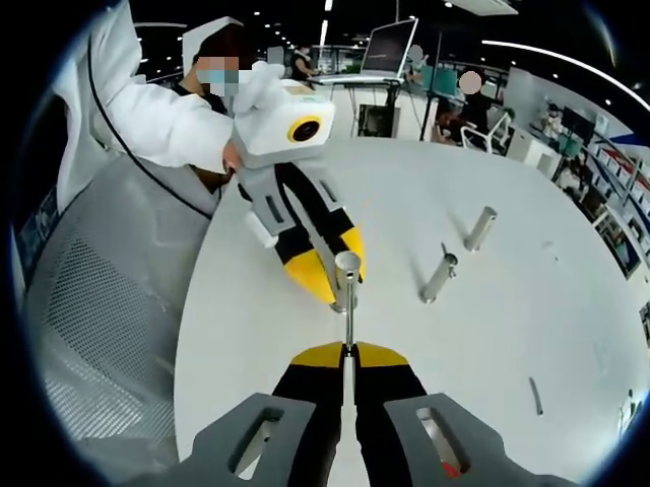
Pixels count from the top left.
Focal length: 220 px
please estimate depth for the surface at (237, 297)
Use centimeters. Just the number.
20.1
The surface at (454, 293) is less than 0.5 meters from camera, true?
Yes
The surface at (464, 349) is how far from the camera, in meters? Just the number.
0.166
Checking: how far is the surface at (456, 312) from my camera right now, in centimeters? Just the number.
19.4
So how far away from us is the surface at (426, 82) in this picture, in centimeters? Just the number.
131.2
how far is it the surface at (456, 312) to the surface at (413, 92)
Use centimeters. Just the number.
207.7
